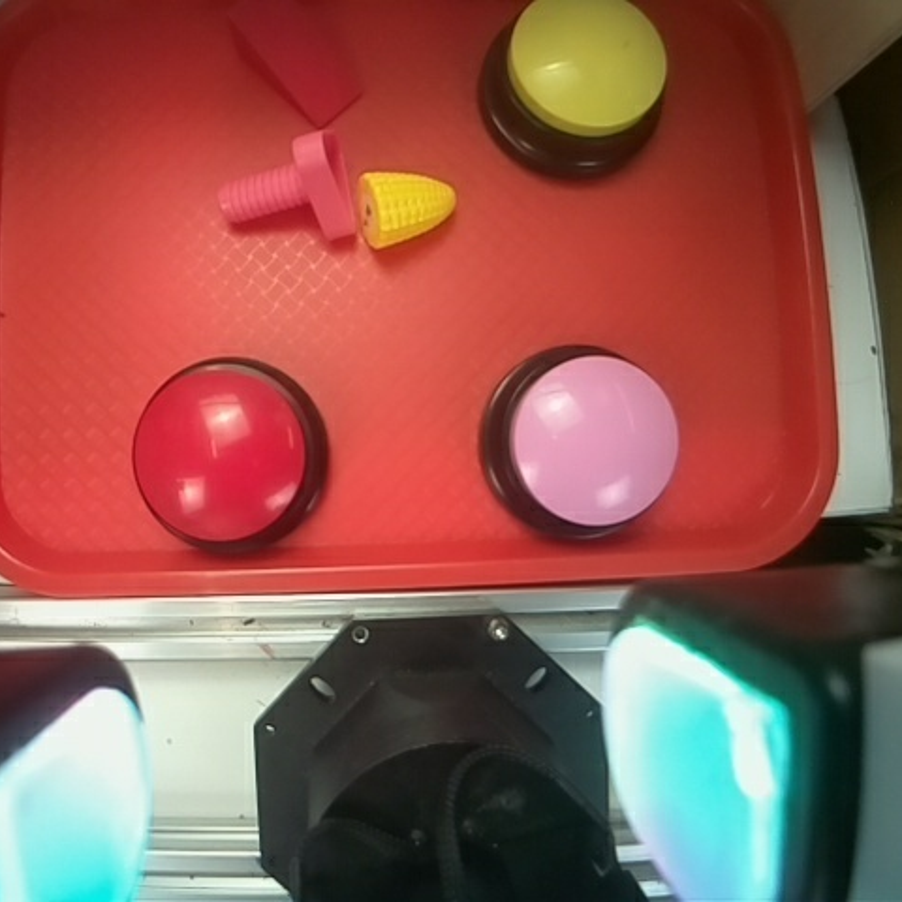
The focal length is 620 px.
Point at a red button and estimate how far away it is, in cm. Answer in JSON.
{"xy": [228, 455], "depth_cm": 25.2}
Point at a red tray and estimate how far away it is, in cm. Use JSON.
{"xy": [53, 376], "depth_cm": 28.6}
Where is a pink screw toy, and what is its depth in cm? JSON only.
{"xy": [294, 186], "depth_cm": 27.0}
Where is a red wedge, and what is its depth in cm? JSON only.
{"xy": [301, 55], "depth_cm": 29.2}
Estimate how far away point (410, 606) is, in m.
0.280
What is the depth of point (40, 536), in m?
0.283
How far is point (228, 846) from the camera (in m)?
0.279
